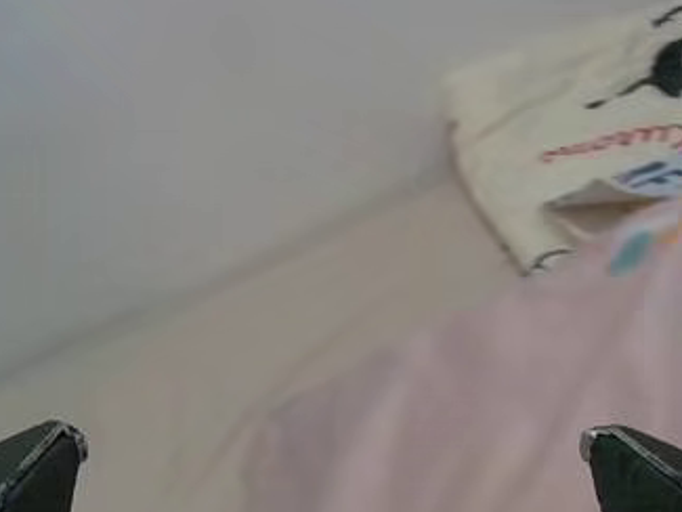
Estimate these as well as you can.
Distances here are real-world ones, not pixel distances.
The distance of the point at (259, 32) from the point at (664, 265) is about 25 in.
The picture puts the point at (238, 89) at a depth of 36 in.
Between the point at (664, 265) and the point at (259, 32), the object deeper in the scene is the point at (259, 32).
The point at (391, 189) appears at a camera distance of 38 in.
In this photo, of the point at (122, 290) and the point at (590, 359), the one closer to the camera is the point at (590, 359).
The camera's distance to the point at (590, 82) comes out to 35 in.
